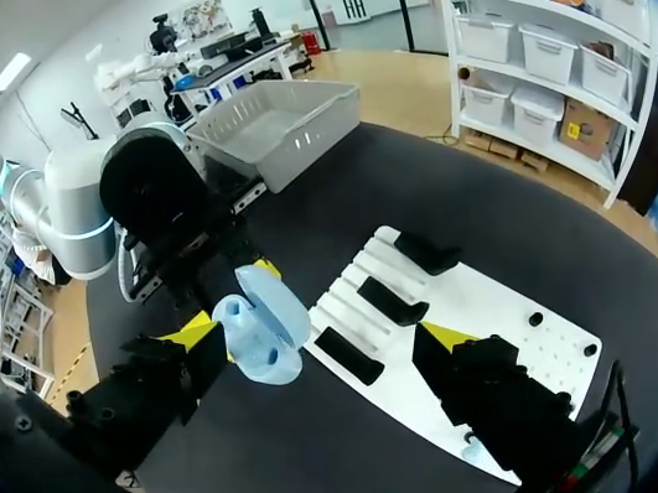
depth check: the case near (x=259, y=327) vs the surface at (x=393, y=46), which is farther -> the surface at (x=393, y=46)
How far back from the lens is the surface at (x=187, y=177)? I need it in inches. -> ~6.2 inches
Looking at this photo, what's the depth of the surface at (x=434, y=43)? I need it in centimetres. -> ~237.1 centimetres
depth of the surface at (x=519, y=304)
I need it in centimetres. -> ~19.9 centimetres
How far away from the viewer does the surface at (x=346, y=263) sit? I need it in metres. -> ~0.290 metres
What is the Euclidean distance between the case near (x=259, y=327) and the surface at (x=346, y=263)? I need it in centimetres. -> ~18.3 centimetres
